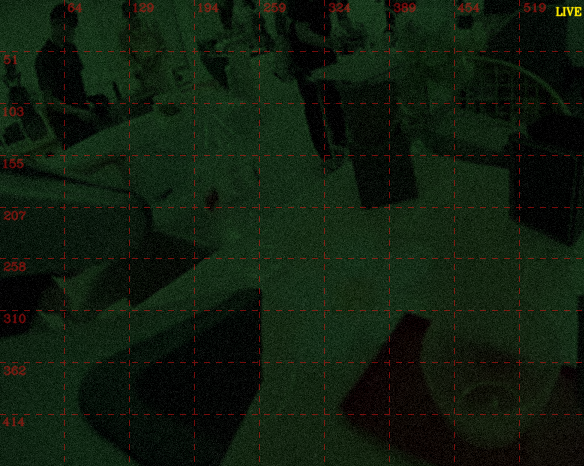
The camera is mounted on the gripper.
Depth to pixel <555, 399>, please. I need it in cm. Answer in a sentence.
From the viewpoint of this photo, pixel <555, 399> is 20.4 centimetres away.

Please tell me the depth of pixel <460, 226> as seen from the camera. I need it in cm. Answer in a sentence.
In this image, the depth of pixel <460, 226> is roughly 38.4 centimetres.

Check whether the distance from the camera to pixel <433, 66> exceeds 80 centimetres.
nope

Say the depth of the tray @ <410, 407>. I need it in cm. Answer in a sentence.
The camera sees the tray @ <410, 407> at a depth of 25.4 centimetres.

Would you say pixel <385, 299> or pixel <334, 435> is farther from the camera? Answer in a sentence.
Between pixel <385, 299> and pixel <334, 435>, the one lying at greater depth is pixel <385, 299>.

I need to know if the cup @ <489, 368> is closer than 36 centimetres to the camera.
yep

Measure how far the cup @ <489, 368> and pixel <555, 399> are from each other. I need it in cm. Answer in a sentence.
The distance separating the cup @ <489, 368> and pixel <555, 399> is roughly 5.4 centimetres.

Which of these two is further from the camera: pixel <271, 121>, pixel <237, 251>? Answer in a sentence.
In this photo, of pixel <271, 121> and pixel <237, 251>, the more distant one is pixel <271, 121>.

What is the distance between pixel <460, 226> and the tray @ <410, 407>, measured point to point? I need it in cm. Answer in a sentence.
The 3D distance between pixel <460, 226> and the tray @ <410, 407> comes to 22.3 centimetres.

